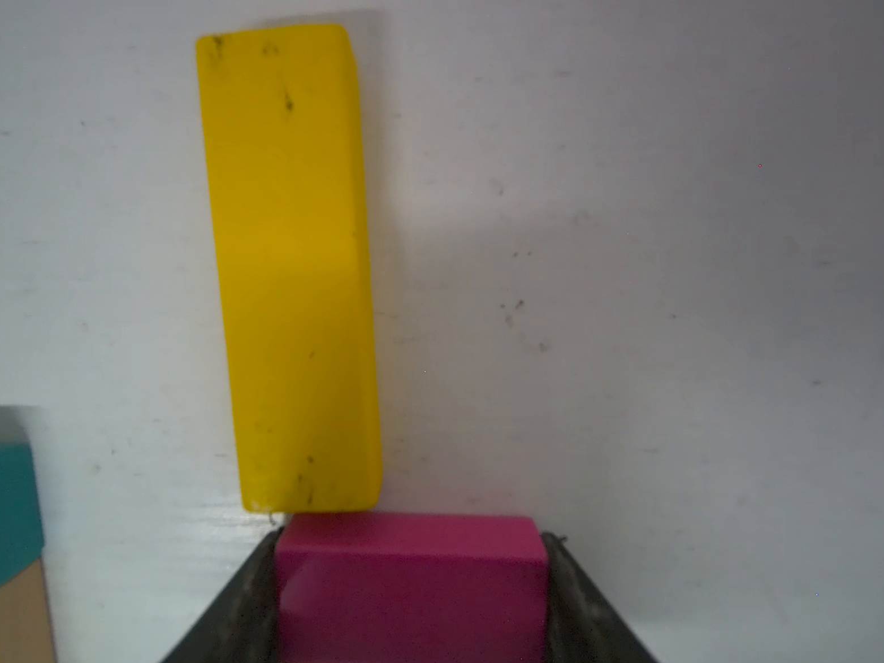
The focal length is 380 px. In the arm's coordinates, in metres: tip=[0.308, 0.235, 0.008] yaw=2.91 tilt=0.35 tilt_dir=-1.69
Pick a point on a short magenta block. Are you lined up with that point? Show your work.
Short magenta block: pixel (413, 587)
Where the gripper would land: (422, 557)
Error right in the picture ≈ -0.002 m
Error up in the picture ≈ 0.005 m (measured parallel to the ground, though from here the point appears below the landing spot)
Picture right, in the arm's axes = (cos(yaw), sin(yaw)) = (cos(2.91), sin(2.91)) = (-0.973, 0.230)
Picture up, in the arm's axes = (-sin(yaw), cos(yaw)) = (-0.230, -0.973)
Move = error right × picture right + error up × picture up = -0.002 × (-0.973, 0.230) + 0.005 × (-0.230, -0.973) = (0.001, -0.005) m
Target = tip + move = (0.308, 0.235) + (0.001, -0.005) = (0.309, 0.230) m
Length of the move = √(0.001² + (-0.005)²) = 0.005 m
Lined up (within 0.02 m)? 0.005 < 0.02, so yes
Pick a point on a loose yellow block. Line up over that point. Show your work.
Loose yellow block: pixel (292, 264)
Where the gripper would land: (422, 557)
Error right in the picture ≈ -0.027 m
Error up in the picture ≈ 0.066 m
Picture right, in the arm's axes = (cos(yaw), sin(yaw)) = (cos(2.91), sin(2.91)) = (-0.973, 0.230)
Picture up, in the arm's axes = (-sin(yaw), cos(yaw)) = (-0.230, -0.973)
Move = error right × picture right + error up × picture up = -0.027 × (-0.973, 0.230) + 0.066 × (-0.230, -0.973) = (0.011, -0.070) m
Target = tip + move = (0.308, 0.235) + (0.011, -0.070) = (0.319, 0.165) m
Length of the move = √(0.011² + (-0.070)²) = 0.071 m
Lined up before the move (within 0.02 m)? 0.071 ≥ 0.02, so no
